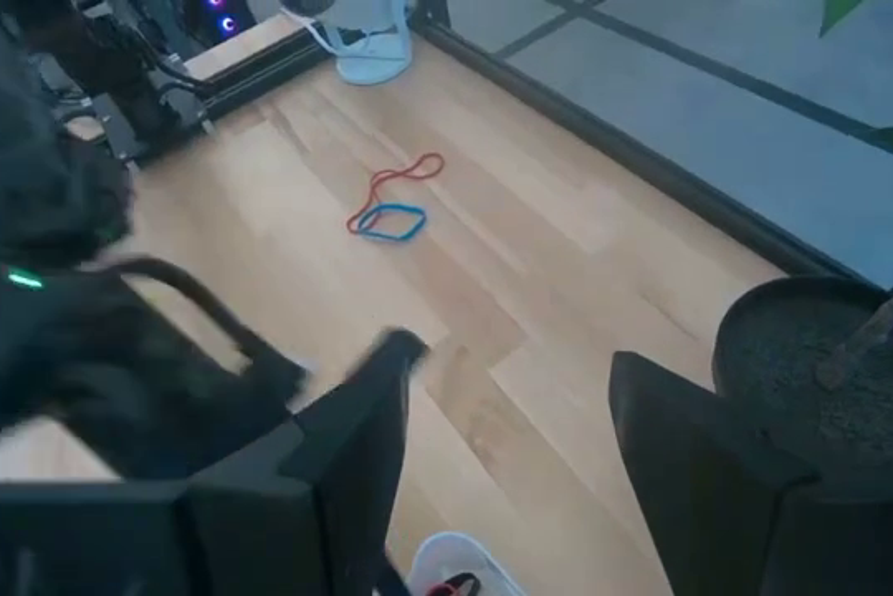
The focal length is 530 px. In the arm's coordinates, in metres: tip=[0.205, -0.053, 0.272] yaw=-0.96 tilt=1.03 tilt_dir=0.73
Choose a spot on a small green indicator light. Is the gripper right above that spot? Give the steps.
Small green indicator light: at (27, 282)
Going straight down, the gripper lands at: (552, 594)
Error right in the picture ≈ -0.127 m
Error up in the picture ≈ 0.039 m
Picture right, in the arm's axes = (cos(yaw), sin(yaw)) = (cos(-0.96), sin(-0.96)) = (0.574, -0.819)
Picture up, in the arm's axes = (-sin(yaw), cos(yaw)) = (0.819, 0.574)
Move = error right × picture right + error up × picture up = -0.127 × (0.574, -0.819) + 0.039 × (0.819, 0.574) = (-0.041, 0.126) m
Goal = tip + move = (0.205, -0.053) + (-0.041, 0.126) = (0.164, 0.073) m
Distance to move = √((-0.041)² + 0.126²) = 0.133 m
Lined up (within 0.02 m)? 0.133 ≥ 0.02, so no
